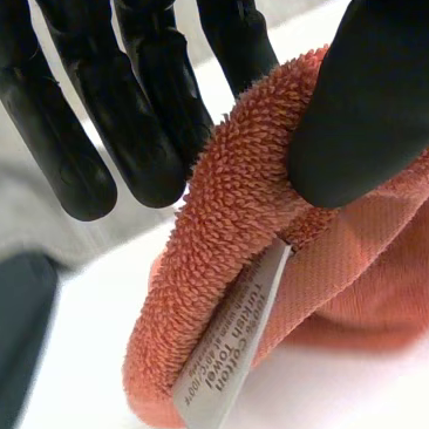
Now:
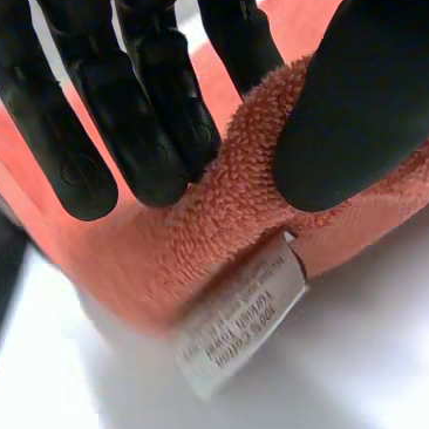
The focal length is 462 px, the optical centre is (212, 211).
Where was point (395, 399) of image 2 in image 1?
[247, 415]
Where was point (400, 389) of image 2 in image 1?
[251, 411]
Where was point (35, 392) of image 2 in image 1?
[68, 380]
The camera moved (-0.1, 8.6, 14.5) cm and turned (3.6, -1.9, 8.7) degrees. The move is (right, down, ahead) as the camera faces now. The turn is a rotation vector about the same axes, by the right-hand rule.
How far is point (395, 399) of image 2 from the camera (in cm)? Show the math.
Match in image 1: (247, 415)
Lens distortion: small
With the camera's turn undone = (247, 415) rotated by (-3.6, 1.9, -8.7) degrees = (297, 442)
Disparity in x = 297 - 395 = -98 px
Pixels from centre = 297 - 212 = 85 px
Depth = (focal length * move right - pixels from centre * move ahead) / disparity = (462 * (-0.1) - 85 * 14.5) / (-98) = (-46.2 - 1232.5) / (-98) = -1278.7 / (-98) = 13.0 cm
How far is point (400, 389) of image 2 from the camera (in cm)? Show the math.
Match in image 1: (251, 411)
Lens distortion: small
With the camera's turn undone = (251, 411) rotated by (-3.6, 1.9, -8.7) degrees = (301, 438)
Disparity in x = 301 - 400 = -99 px
Pixels from centre = 301 - 212 = 89 px
Depth = (focal length * move right - pixels from centre * move ahead) / disparity = (462 * (-0.1) - 89 * 14.5) / (-99) = (-46.2 - 1290.5) / (-99) = -1336.7 / (-99) = 13.5 cm
